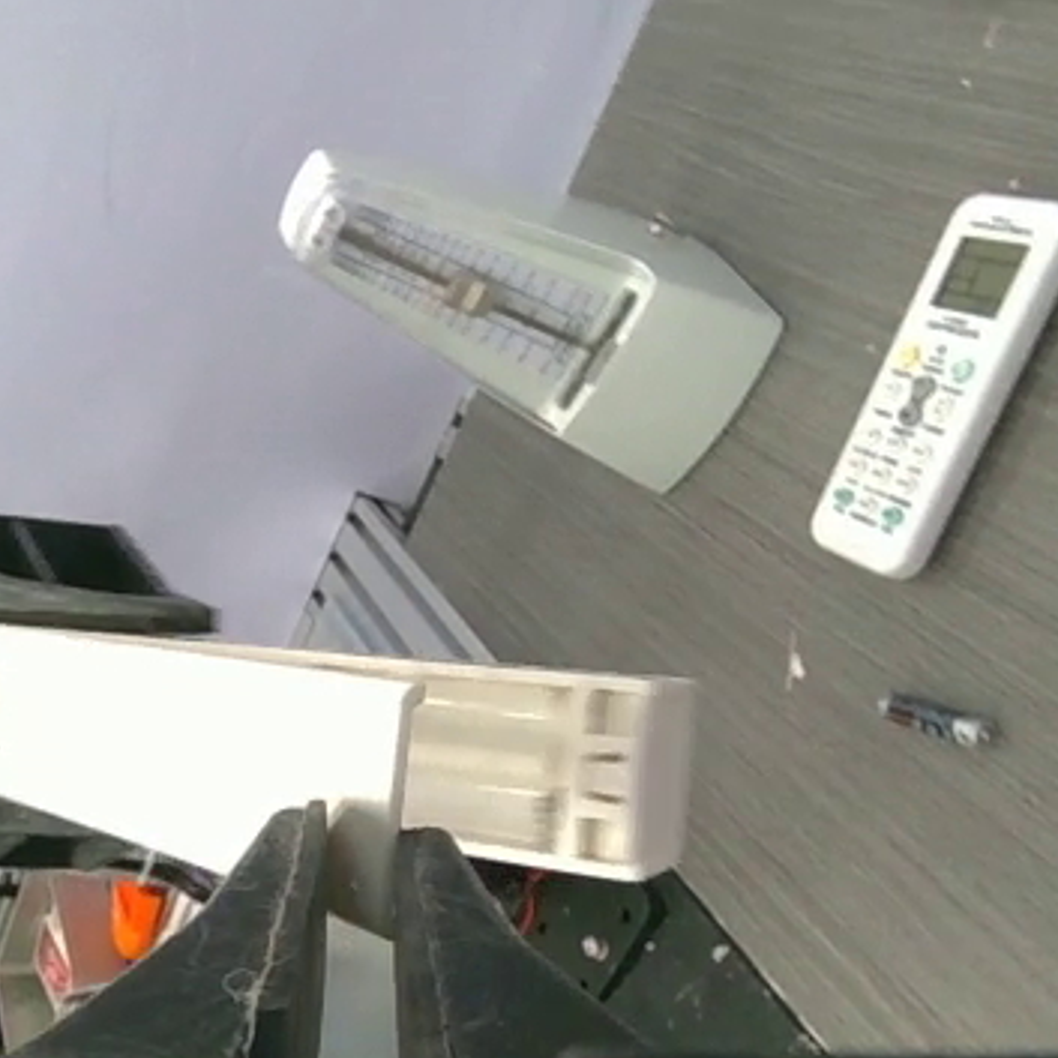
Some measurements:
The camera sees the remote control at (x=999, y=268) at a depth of 0.431 metres.
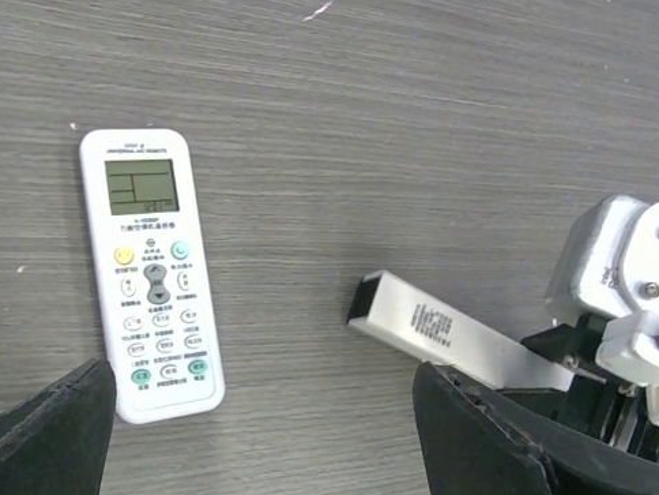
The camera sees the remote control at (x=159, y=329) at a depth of 0.259 metres.
